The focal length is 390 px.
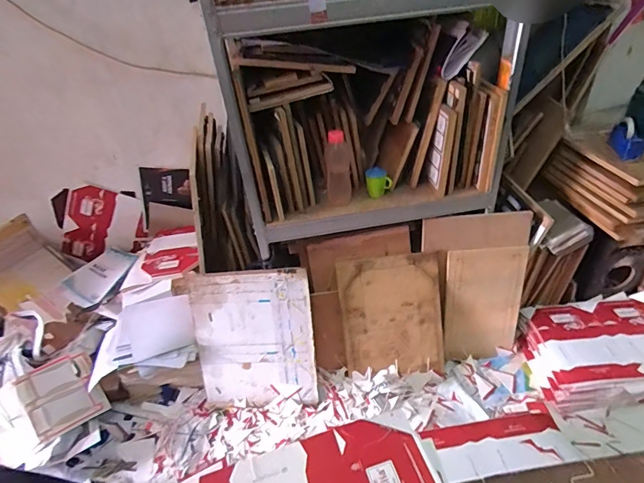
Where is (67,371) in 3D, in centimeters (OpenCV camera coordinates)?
(-107.4, 54.8, 164.9)

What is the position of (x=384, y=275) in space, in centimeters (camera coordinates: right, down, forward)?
(24.5, 13.4, 154.1)

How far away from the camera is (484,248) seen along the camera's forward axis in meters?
1.543

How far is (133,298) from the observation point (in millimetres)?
1749

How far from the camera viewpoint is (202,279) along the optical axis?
151.5 centimetres

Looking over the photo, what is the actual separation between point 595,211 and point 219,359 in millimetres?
1582

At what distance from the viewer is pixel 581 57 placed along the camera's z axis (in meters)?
1.494

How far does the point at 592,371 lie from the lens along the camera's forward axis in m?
1.465

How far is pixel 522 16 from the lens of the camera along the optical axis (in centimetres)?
119.5

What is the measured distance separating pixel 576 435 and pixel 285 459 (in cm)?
129.2

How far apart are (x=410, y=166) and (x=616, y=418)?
4.086 feet

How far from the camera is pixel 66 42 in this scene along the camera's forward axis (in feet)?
5.125

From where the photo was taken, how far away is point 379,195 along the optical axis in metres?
1.482

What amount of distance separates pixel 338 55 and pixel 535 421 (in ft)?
4.413

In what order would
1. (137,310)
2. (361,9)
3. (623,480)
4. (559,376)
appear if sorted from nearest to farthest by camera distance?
(623,480)
(361,9)
(559,376)
(137,310)

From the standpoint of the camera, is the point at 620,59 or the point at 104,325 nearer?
the point at 620,59

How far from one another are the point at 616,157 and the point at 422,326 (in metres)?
0.941

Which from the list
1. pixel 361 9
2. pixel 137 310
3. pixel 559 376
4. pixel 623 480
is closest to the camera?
pixel 623 480

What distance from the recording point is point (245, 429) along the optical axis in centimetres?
157.3

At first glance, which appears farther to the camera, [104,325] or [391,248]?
[104,325]

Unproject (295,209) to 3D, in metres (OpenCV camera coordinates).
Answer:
(-0.099, -0.119, 1.447)

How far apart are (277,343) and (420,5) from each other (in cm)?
125.9
